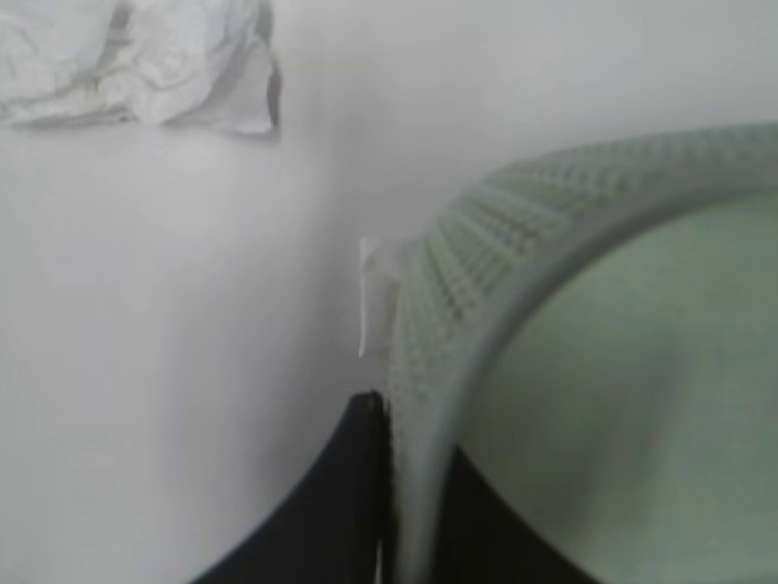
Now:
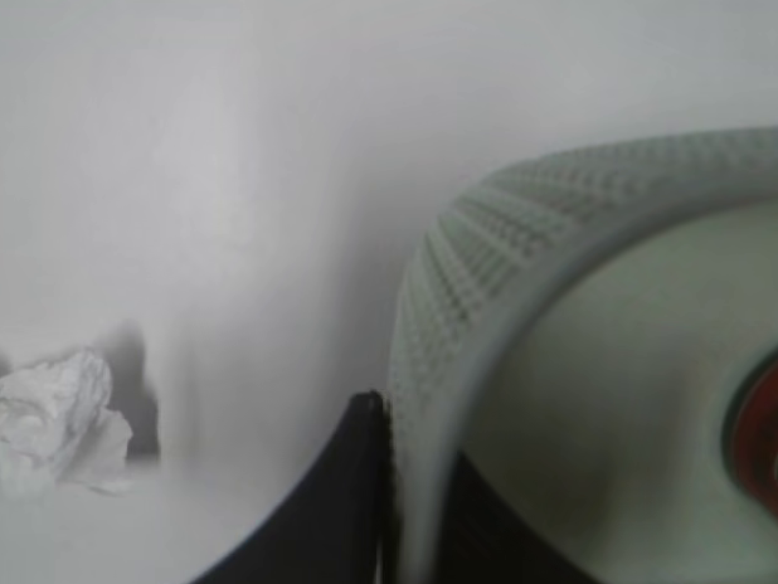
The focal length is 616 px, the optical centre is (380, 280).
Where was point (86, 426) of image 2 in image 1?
[238, 38]
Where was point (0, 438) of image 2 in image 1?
[136, 65]
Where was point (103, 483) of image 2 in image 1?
[240, 124]
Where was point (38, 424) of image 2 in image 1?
[180, 47]
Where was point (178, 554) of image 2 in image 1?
[295, 230]
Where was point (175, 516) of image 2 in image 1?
[296, 190]
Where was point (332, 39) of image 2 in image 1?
out of view
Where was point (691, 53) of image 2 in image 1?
out of view
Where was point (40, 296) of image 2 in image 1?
out of view
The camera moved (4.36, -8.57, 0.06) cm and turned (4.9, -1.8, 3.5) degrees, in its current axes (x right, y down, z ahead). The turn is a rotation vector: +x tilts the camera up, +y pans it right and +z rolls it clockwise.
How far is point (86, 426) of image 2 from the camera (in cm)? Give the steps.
Same point in image 1: (238, 38)
Lens distortion: small
With the camera's turn undone = (238, 38) rotated by (-4.9, 1.8, -3.5) degrees = (250, 106)
Shift in y = 106 - 426 = -320 px
Pixels from centre = 106 - 280 = -174 px
Depth = (focal length × move down - pixels from centre × move ahead) / shift = (616 × (-8.57) - (-174) × 0.06) / (-320) = (-5279.12 - (-10.44)) / (-320) = -5268.68 / (-320) = 16.5 cm
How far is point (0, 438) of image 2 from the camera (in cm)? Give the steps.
Same point in image 1: (136, 65)
Lens distortion: small
With the camera's turn undone = (136, 65) rotated by (-4.9, 1.8, -3.5) degrees = (153, 139)
Shift in y = 139 - 438 = -299 px
Pixels from centre = 139 - 280 = -141 px
Depth = (focal length × move down - pixels from centre × move ahead) / shift = (616 × (-8.57) - (-141) × 0.06) / (-299) = (-5279.12 - (-8.46)) / (-299) = -5270.66 / (-299) = 17.6 cm
